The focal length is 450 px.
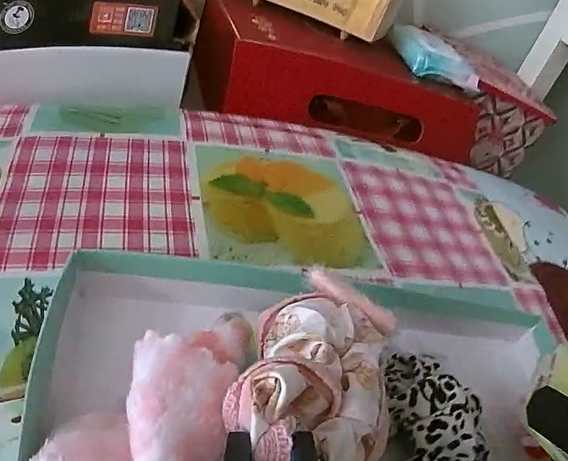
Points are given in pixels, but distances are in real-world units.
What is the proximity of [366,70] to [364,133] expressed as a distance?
73mm

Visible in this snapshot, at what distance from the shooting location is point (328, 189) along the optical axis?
0.329 m

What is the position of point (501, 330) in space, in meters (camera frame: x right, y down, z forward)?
(0.146, 0.060, 0.266)

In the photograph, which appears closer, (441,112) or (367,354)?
(367,354)

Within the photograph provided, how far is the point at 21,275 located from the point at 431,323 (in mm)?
231

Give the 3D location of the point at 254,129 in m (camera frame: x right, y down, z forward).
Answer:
(-0.023, -0.084, 0.358)

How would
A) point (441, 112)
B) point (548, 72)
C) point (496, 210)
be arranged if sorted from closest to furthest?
point (496, 210) < point (441, 112) < point (548, 72)

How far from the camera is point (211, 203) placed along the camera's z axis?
27.9cm

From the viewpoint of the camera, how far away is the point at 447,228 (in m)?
0.350

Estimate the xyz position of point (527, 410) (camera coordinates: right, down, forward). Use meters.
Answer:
(0.104, 0.069, 0.154)

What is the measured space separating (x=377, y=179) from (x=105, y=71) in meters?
0.250

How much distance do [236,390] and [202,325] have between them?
9.6 cm

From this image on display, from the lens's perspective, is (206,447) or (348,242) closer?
(206,447)

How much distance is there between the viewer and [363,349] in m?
0.152

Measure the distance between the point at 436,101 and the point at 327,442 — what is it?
1.584 feet

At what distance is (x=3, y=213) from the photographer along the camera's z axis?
0.224 metres

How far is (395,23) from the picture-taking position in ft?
1.905

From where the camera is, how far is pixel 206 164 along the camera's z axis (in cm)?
30.5

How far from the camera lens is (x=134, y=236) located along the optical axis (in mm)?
240

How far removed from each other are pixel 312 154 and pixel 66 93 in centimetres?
22.1

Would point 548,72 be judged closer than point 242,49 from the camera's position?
No

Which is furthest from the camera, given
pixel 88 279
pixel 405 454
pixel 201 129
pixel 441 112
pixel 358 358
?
pixel 441 112

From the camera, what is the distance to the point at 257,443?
0.341ft
